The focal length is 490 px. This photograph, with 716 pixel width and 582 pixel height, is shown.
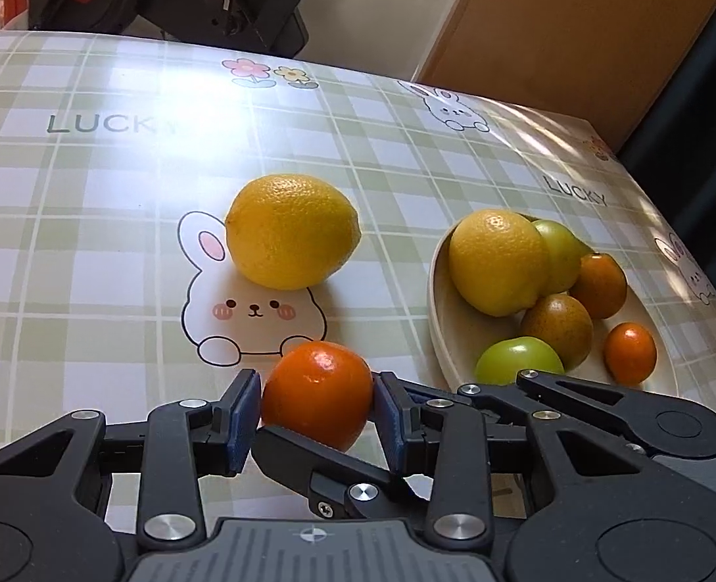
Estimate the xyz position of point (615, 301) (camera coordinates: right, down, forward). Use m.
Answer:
(0.166, 0.008, 0.287)

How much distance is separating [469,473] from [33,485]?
0.071m

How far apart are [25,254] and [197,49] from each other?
251 mm

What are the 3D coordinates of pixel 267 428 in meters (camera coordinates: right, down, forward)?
(-0.024, 0.038, 0.130)

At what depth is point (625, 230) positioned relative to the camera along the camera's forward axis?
432mm

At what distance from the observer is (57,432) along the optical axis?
0.264 ft

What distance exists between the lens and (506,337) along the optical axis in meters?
0.270

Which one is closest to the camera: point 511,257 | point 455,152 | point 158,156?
point 511,257

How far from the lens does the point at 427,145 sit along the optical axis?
1.252 ft

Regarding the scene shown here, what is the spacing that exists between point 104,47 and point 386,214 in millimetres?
261

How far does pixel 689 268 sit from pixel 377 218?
383 mm

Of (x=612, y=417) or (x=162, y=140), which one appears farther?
(x=162, y=140)

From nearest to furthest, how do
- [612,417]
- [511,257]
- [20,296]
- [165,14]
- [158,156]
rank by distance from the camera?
[612,417] → [20,296] → [511,257] → [158,156] → [165,14]

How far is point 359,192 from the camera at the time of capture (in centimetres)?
31.1

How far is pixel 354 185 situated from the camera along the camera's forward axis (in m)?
0.313

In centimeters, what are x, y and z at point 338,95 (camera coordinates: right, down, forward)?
(-1.4, -16.1, 38.4)

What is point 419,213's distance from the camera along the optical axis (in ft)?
1.052

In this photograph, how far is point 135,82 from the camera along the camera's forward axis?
301 mm

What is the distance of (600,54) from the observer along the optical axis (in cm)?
54.1

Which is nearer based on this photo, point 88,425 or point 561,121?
point 88,425

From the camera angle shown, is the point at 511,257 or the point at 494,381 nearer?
the point at 494,381

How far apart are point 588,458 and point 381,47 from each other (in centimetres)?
132.9

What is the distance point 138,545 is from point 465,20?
651 mm
